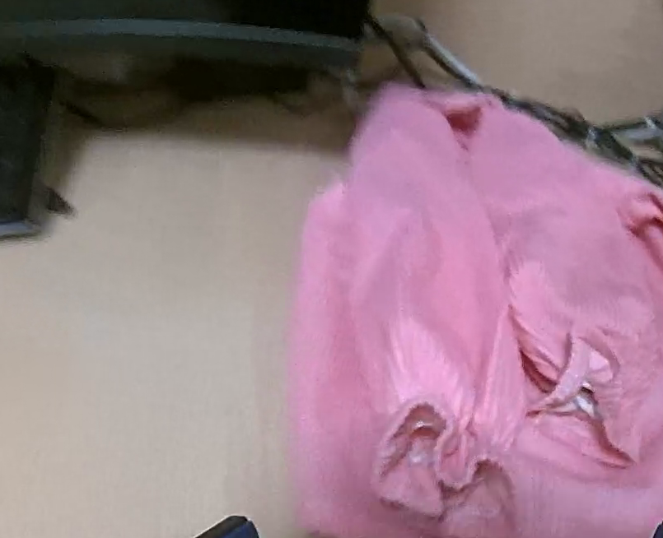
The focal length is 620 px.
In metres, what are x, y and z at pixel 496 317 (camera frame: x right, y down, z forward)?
(0.070, 0.020, 0.257)

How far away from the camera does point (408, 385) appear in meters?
0.215

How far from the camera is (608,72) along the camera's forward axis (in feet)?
1.831

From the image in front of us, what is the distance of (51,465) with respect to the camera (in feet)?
0.725

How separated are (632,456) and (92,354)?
0.815 feet

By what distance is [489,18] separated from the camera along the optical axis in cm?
52.5

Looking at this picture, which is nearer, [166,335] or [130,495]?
[130,495]

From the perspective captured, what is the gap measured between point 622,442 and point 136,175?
1.064 feet

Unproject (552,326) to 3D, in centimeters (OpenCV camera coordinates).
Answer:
(9.8, 2.5, 26.4)

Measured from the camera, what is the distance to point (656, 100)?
573 mm

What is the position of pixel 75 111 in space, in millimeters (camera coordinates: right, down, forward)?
(-198, -125, 436)

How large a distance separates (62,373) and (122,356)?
0.097 feet

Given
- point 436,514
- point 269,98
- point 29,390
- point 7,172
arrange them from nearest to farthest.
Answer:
1. point 436,514
2. point 29,390
3. point 7,172
4. point 269,98

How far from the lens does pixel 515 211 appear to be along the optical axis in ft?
1.168

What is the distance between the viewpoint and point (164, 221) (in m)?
0.353

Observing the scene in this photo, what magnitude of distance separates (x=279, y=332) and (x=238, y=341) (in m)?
0.021

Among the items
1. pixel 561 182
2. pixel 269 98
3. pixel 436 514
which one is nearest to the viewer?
pixel 436 514

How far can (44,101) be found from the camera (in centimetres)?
35.3

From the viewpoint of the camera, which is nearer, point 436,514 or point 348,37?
point 436,514

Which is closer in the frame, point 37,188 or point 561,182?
point 37,188

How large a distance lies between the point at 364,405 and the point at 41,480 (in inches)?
5.35

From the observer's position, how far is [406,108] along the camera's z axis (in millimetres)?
418

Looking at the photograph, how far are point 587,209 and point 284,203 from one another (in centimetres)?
19.2
